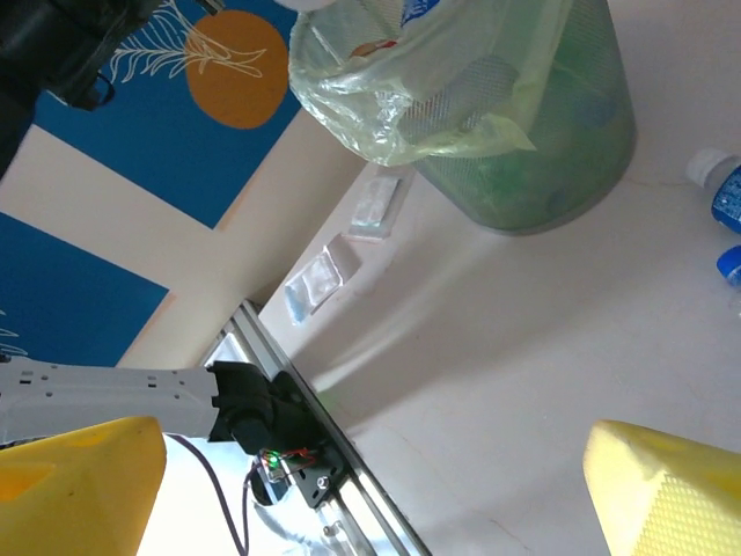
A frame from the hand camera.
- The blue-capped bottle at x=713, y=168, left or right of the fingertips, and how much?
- 10.9 in to the right
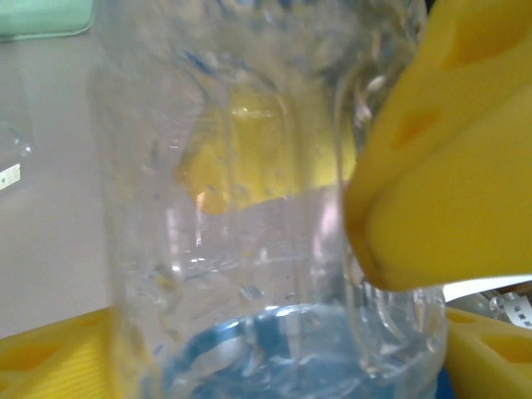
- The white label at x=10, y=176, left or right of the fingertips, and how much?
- 12.0 in to the left
